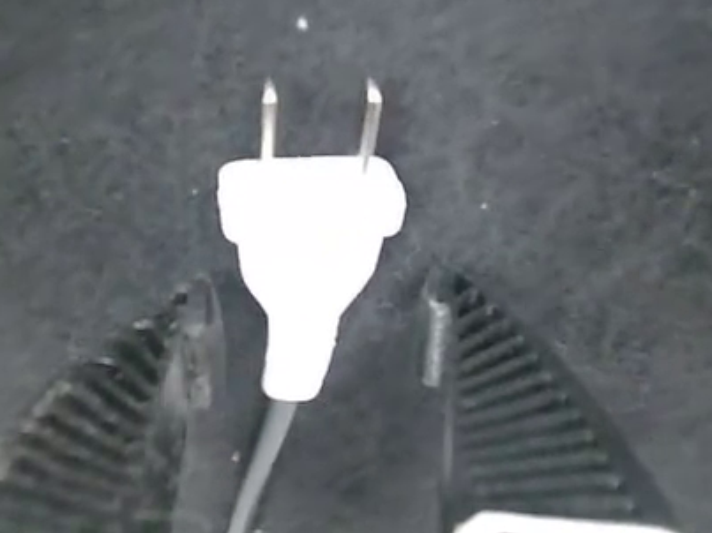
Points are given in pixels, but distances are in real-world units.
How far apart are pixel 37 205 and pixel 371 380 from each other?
0.059m

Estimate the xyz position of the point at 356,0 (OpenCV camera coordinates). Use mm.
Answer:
(0, -34, 102)

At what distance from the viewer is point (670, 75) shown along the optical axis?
111 mm

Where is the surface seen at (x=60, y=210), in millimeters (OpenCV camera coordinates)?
(-43, -8, 113)

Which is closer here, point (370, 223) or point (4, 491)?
point (4, 491)

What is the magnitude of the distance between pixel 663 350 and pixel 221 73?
0.274ft

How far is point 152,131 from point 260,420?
0.054 meters

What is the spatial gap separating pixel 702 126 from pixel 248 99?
0.064 m

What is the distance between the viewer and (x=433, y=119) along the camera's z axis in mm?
111

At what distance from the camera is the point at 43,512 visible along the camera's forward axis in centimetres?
8.3

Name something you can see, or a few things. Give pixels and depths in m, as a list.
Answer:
- two-prong plug (310, 228): 0.111 m

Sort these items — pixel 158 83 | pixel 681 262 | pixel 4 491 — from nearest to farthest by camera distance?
pixel 4 491, pixel 158 83, pixel 681 262

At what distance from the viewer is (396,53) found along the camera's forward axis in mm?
106

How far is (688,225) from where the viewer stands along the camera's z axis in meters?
0.124

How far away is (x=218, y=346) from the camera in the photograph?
0.395 feet

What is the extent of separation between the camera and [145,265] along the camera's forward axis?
4.68 inches

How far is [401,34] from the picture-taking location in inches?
4.12

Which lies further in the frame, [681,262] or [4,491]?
[681,262]
